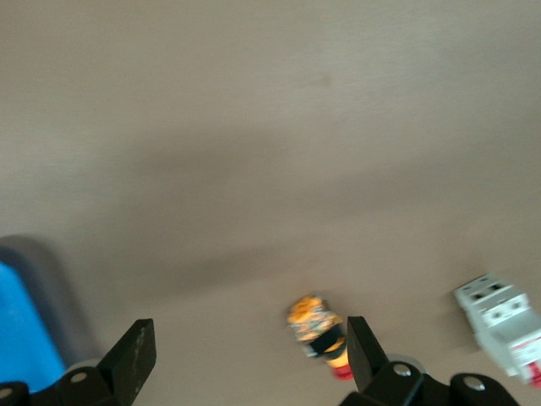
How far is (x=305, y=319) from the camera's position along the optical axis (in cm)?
28.6

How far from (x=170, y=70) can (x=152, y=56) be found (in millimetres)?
16

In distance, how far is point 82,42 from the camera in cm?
24.4

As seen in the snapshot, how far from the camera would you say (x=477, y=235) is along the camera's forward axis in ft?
0.99

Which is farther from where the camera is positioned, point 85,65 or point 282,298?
point 282,298

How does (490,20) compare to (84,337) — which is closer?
(490,20)

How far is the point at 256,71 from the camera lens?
0.840 ft

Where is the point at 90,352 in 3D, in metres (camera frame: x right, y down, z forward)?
(-0.176, 0.143, 0.313)

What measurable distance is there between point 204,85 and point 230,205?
100 millimetres

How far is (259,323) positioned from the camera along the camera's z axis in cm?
31.4

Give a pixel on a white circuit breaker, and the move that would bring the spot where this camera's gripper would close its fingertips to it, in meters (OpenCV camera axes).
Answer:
(503, 326), offset (0.204, 0.043, 0.108)

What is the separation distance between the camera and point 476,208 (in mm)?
295

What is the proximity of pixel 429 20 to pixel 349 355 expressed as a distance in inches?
9.93

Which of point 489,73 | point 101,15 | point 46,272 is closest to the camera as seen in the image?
point 101,15

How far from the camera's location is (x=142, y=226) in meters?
0.28

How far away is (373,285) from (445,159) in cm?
13.1

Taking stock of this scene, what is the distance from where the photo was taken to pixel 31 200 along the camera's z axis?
273mm

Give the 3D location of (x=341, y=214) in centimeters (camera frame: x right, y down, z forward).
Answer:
(6.1, 0.9, 29.0)
